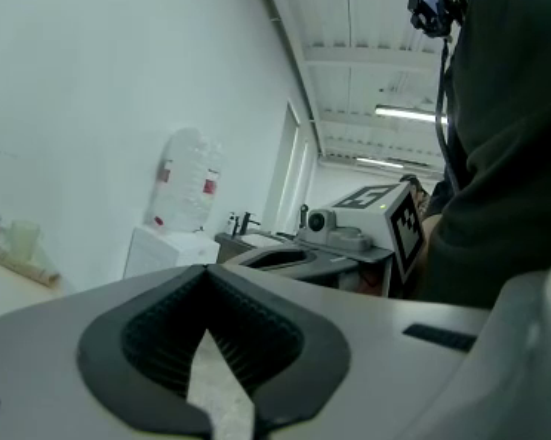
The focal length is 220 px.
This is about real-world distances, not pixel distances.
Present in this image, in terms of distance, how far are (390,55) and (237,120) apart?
1.861m

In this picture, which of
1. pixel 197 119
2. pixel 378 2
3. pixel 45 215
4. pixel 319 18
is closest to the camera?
pixel 45 215

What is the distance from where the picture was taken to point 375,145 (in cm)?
437.4

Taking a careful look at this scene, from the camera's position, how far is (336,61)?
2092 mm

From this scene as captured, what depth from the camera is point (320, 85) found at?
2.904 m

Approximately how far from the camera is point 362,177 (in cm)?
457.1

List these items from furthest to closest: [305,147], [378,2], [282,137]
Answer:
1. [305,147]
2. [282,137]
3. [378,2]

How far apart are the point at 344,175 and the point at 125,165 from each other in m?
4.446

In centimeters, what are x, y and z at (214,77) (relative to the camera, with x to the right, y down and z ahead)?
(-30.8, -79.1, 105.1)

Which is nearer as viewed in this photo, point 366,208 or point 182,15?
point 366,208

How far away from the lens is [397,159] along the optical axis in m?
4.412

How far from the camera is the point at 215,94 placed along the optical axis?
1.114 m

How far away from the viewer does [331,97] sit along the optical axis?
319.7 centimetres

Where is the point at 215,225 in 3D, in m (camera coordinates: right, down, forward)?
(-0.414, 0.051, 1.568)

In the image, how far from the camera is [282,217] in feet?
13.114

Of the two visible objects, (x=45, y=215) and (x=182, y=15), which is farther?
(x=182, y=15)

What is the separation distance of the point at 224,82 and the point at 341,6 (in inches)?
56.23

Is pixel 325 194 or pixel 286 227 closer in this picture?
pixel 286 227

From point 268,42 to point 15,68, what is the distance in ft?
6.428

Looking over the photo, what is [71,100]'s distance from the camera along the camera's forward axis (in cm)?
41.4

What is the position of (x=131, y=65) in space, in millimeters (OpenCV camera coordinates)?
(-499, -549, 560)

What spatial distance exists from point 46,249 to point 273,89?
2151mm

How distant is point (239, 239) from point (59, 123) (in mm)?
1395
